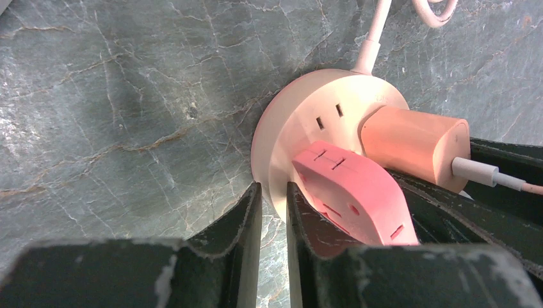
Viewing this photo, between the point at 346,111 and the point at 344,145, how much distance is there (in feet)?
0.06

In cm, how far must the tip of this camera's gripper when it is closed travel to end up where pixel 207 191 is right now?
3.8

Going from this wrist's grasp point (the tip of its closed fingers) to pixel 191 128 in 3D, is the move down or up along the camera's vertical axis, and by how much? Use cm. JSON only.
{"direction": "up", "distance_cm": 3.2}

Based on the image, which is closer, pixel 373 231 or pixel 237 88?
pixel 373 231

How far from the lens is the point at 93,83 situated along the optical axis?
11.4 cm

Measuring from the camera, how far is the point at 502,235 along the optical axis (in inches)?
4.01

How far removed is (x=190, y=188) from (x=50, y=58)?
0.271ft

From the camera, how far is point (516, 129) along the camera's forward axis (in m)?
0.39

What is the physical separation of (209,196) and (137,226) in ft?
0.13

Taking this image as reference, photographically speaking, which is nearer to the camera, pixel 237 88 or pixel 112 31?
pixel 112 31

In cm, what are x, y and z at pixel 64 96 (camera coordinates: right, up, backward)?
(-8.5, 2.3, -11.0)

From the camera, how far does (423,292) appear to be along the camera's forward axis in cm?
3.1

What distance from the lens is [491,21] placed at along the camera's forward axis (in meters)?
0.26

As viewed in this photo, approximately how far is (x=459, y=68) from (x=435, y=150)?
0.19m

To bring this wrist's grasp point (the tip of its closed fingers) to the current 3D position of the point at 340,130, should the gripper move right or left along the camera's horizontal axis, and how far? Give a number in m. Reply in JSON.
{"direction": "right", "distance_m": 0.037}

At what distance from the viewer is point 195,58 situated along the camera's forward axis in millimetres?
132

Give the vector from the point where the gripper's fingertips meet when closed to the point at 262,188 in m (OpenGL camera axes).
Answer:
(-0.005, 0.000, -0.005)

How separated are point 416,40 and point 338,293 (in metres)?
0.23

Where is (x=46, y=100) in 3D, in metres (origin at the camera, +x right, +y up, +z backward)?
(-0.090, 0.021, -0.107)

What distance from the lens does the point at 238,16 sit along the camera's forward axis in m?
0.14

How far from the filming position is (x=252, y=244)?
0.09 meters

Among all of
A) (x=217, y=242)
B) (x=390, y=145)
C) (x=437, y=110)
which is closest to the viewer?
(x=217, y=242)

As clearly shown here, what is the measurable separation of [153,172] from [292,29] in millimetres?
107

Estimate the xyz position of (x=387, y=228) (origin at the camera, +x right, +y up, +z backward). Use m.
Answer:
(0.041, -0.027, -0.101)

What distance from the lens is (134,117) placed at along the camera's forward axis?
12.6 centimetres

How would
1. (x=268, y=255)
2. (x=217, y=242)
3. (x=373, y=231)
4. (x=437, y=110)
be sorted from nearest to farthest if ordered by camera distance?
1. (x=217, y=242)
2. (x=373, y=231)
3. (x=268, y=255)
4. (x=437, y=110)

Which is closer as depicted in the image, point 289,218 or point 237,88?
point 289,218
